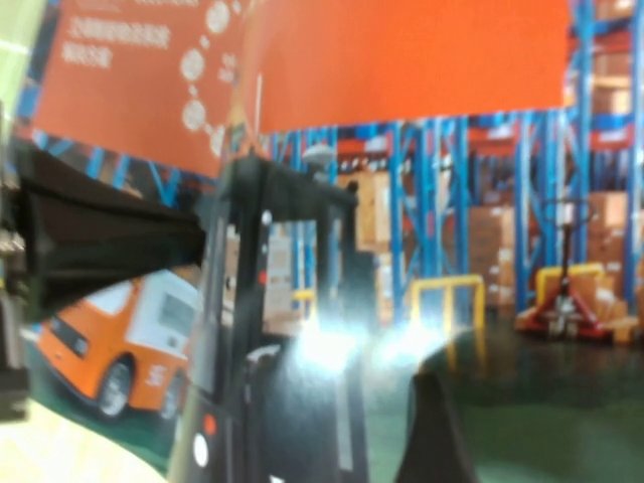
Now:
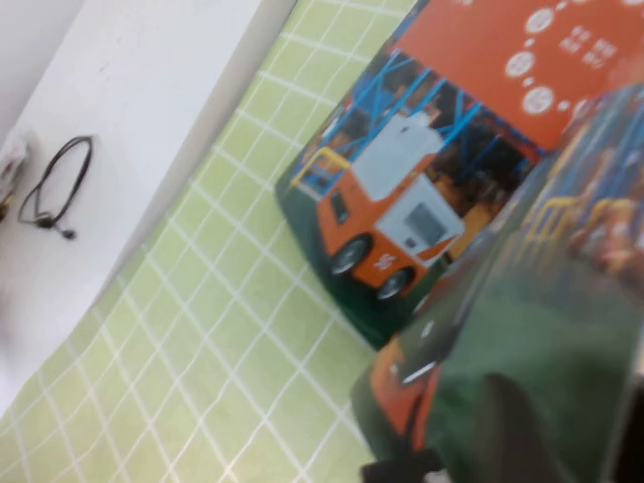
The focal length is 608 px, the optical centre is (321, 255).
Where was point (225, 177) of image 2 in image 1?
out of view
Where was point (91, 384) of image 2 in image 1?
out of view
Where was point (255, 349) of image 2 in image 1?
out of view
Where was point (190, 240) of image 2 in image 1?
out of view
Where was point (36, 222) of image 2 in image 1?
out of view
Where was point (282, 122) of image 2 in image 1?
out of view
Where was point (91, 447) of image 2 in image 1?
out of view
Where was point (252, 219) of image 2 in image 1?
out of view
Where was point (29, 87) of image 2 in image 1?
out of view
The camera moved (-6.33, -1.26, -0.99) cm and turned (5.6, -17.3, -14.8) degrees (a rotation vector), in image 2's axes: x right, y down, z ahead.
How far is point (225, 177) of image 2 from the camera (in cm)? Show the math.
Match in image 1: out of view, so can't triangulate
Depth ~ 50.5 cm
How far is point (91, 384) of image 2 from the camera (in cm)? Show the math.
Match in image 1: out of view, so can't triangulate
Depth ~ 54.8 cm
